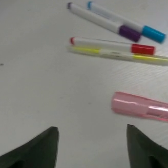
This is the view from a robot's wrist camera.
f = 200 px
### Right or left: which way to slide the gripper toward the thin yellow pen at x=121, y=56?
Right.

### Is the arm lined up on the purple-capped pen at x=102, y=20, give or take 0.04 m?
Yes.

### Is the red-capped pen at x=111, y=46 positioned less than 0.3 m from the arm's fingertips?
Yes.

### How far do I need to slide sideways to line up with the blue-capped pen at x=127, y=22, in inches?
1.8 in right.

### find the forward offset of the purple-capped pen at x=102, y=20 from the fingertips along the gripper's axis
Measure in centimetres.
19.3 cm.

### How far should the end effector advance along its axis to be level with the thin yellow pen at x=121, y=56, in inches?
5.7 in.

